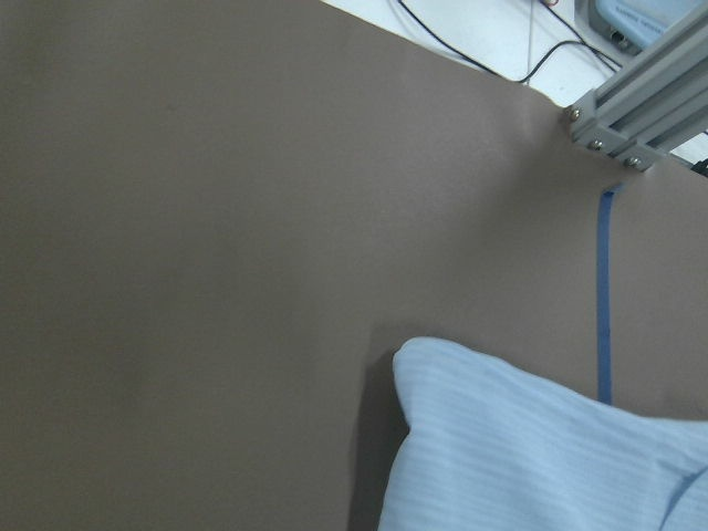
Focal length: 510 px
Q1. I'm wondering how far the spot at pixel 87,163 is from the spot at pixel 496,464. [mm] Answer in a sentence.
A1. The distance separating the spot at pixel 496,464 and the spot at pixel 87,163 is roughly 241 mm.

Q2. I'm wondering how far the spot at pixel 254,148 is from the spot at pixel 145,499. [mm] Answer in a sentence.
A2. The distance separating the spot at pixel 145,499 and the spot at pixel 254,148 is roughly 173 mm.

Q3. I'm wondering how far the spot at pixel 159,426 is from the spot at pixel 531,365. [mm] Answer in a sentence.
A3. The distance separating the spot at pixel 531,365 and the spot at pixel 159,426 is roughly 196 mm.

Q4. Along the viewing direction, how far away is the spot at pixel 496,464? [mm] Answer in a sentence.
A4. The spot at pixel 496,464 lies at roughly 250 mm from the camera.

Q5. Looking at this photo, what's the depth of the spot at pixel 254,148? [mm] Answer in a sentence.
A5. The spot at pixel 254,148 has a depth from the camera of 273 mm.

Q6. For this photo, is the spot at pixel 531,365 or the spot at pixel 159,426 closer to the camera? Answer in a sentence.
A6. Out of the spot at pixel 531,365 and the spot at pixel 159,426, closest to the camera is the spot at pixel 159,426.

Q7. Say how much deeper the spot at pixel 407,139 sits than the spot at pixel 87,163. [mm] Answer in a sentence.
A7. Seen from the camera, the spot at pixel 407,139 lies further off than the spot at pixel 87,163 by about 71 mm.

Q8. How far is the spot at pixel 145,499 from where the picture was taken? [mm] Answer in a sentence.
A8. The spot at pixel 145,499 is at a depth of 203 mm.

